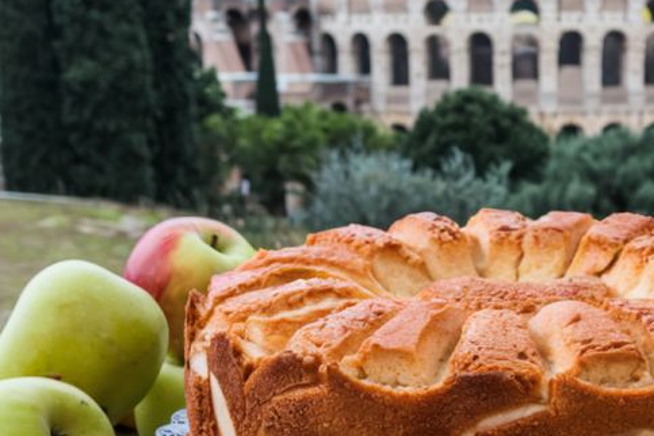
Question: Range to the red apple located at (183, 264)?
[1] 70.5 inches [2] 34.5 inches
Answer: 2

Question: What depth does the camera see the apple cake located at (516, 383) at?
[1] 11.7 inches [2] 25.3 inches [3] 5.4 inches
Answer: 2

